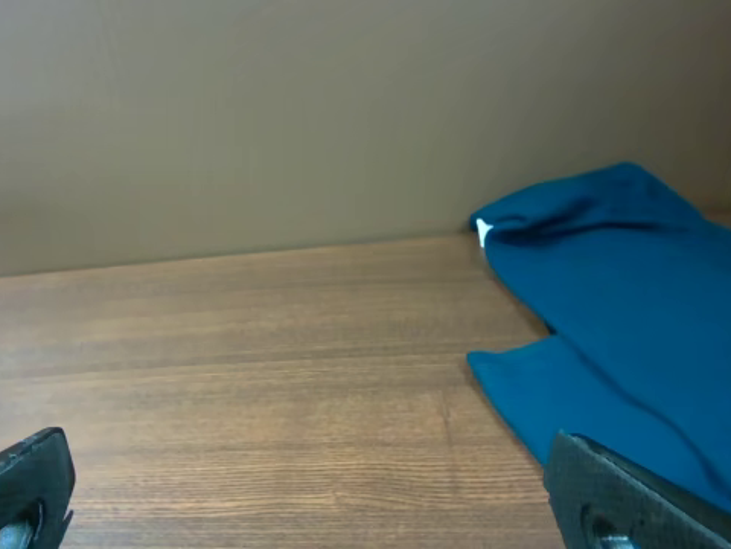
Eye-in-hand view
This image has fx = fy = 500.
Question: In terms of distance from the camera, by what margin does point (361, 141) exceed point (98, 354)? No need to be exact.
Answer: 12 centimetres.

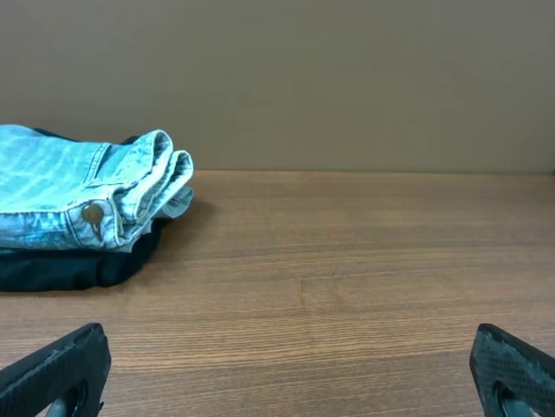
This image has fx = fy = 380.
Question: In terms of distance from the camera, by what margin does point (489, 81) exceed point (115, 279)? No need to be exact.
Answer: 23 centimetres.

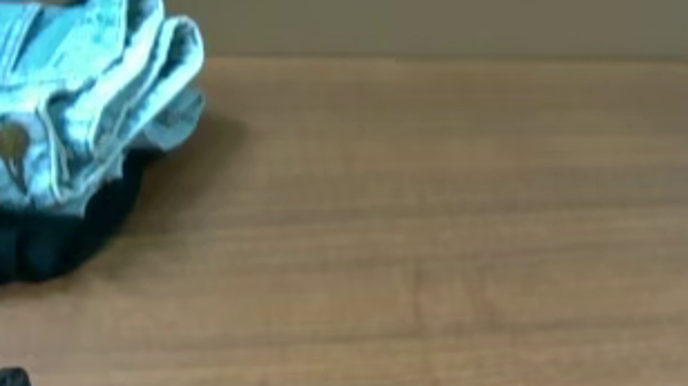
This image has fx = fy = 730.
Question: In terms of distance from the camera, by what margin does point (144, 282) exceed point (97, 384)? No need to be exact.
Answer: 6 centimetres.

